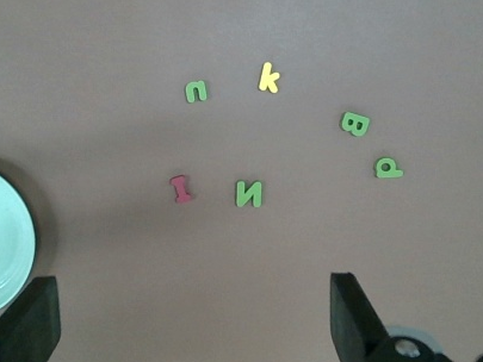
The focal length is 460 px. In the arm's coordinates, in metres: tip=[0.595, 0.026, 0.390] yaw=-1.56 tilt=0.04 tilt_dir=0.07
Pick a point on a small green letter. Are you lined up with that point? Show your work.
Small green letter: at (253, 194)
Where the gripper would land: (214, 138)
Error right in the image ≈ 0.047 m
Error up in the image ≈ -0.071 m
Image right, in the arm's axes = (cos(yaw), sin(yaw)) = (cos(-1.56), sin(-1.56)) = (0.011, -1.000)
Image up, in the arm's axes = (-sin(yaw), cos(yaw)) = (1.000, 0.011)
Move = error right * image right + error up * image up = 0.047 * (0.011, -1.000) + (-0.071) * (1.000, 0.011) = (-0.070, -0.048) m
New position = tip + move = (0.595, 0.026) + (-0.070, -0.048) = (0.525, -0.022) m
Distance to move = sqrt((-0.070)^2 + (-0.048)^2) = 0.085 m
Lined up (within 0.02 m)? 0.085 >= 0.02, so no
